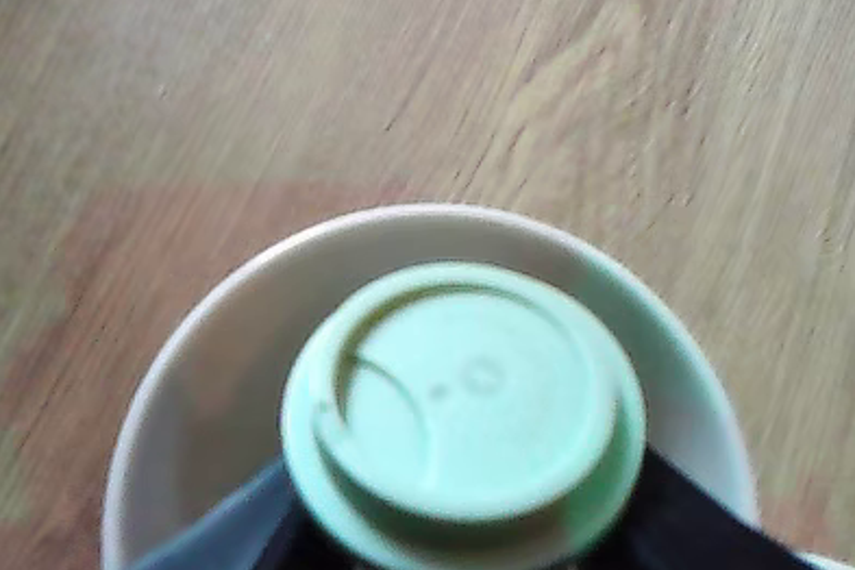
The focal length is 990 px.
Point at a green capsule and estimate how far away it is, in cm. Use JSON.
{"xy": [460, 410], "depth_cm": 9.4}
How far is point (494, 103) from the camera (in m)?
0.24
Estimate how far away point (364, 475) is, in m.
0.09
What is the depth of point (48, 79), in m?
0.24
